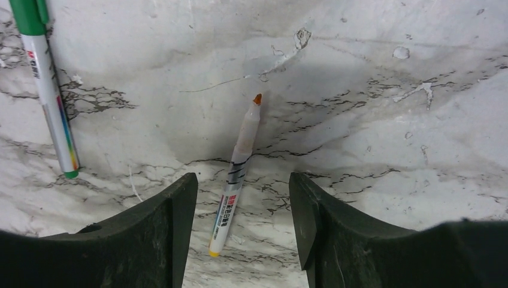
Gust hitting the dark green cap at x=25, y=15 on its outward-facing side: would it move left or right in the photo?
right
A person stands in front of the camera, facing it. Which of their hands, left or right, is nearer to the dark green cap at x=25, y=15?
right
